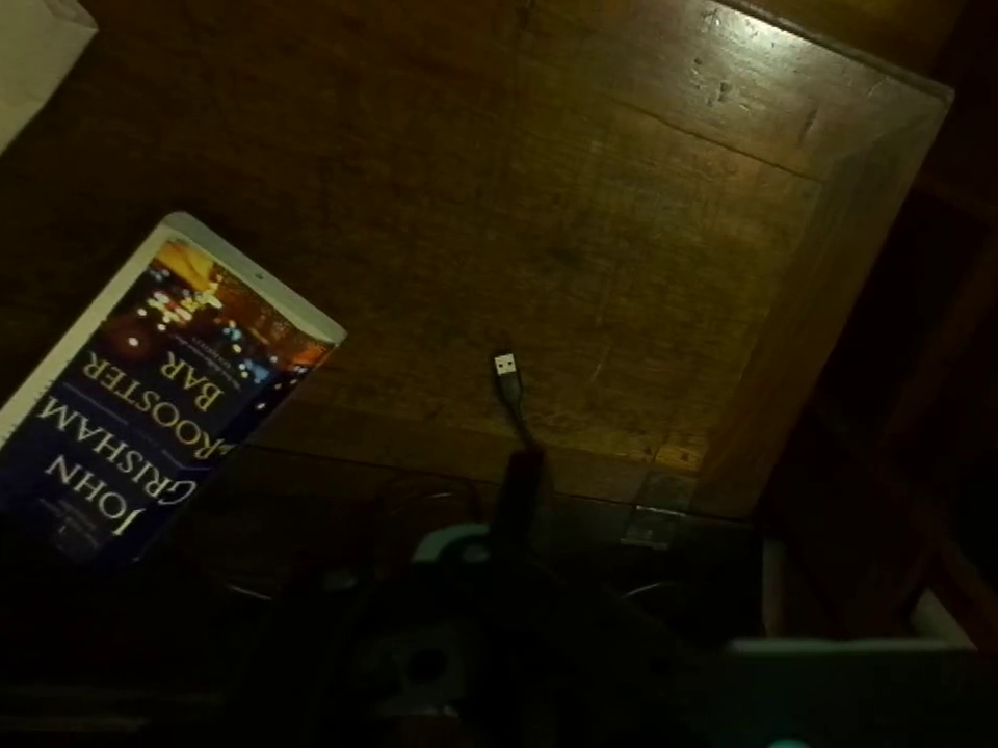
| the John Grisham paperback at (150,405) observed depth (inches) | 16.2 |
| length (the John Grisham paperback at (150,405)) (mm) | 198 |
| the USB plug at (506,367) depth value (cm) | 48.8 |
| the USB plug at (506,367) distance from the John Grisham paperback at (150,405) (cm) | 19.8 |
